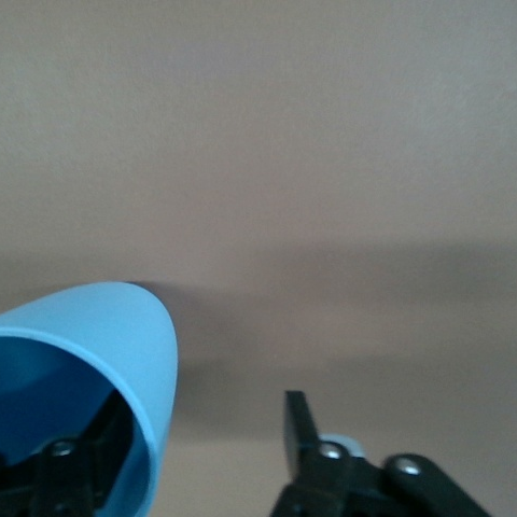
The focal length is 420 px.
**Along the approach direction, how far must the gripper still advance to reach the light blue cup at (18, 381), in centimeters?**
around 1.6 centimeters

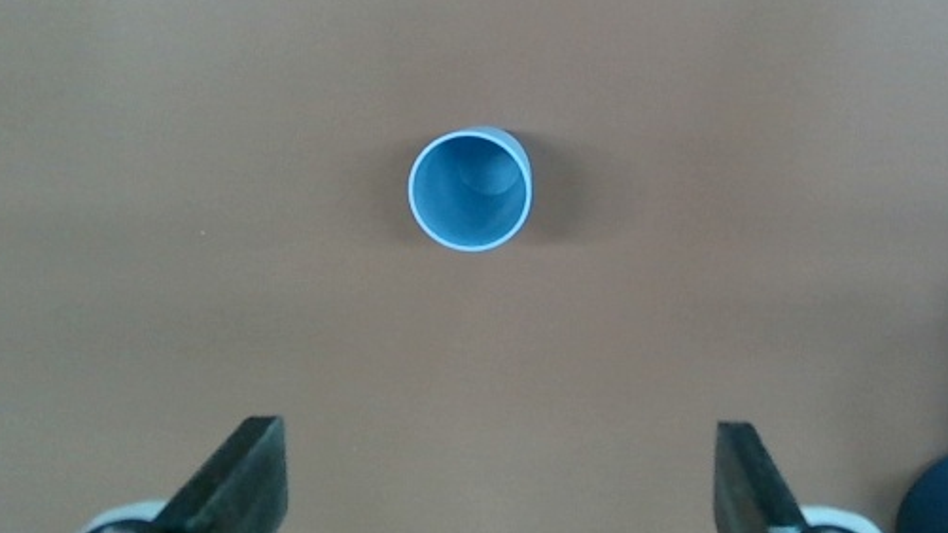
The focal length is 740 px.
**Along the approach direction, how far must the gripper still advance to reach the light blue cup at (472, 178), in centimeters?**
around 41.3 centimeters

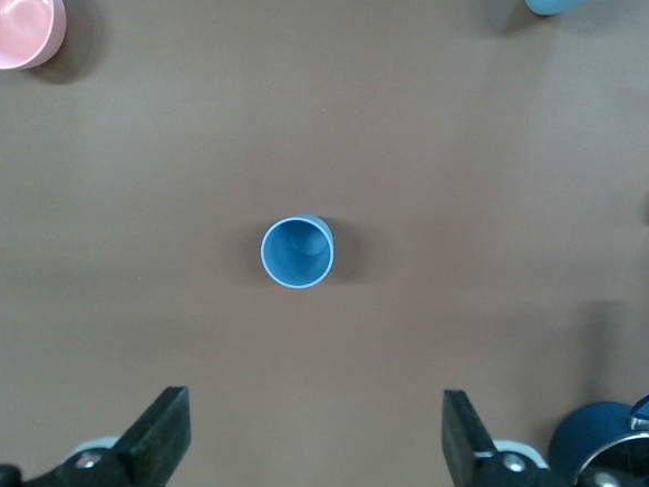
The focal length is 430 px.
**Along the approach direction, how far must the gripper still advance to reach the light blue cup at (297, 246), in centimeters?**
around 41.3 centimeters

